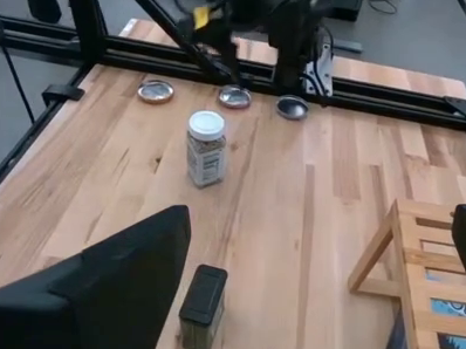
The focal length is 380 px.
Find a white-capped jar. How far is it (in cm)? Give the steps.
Location: (207, 142)
Edges: (187, 148), (225, 148)
Span in the image = 225 - 187 = 38 px
Actual span: about 4.8 cm
Distance = focal length * actual span / span in the image = 380 * 4.8 / 38 = 48.0 cm
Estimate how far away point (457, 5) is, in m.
3.125
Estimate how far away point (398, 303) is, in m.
0.472
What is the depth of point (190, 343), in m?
0.385
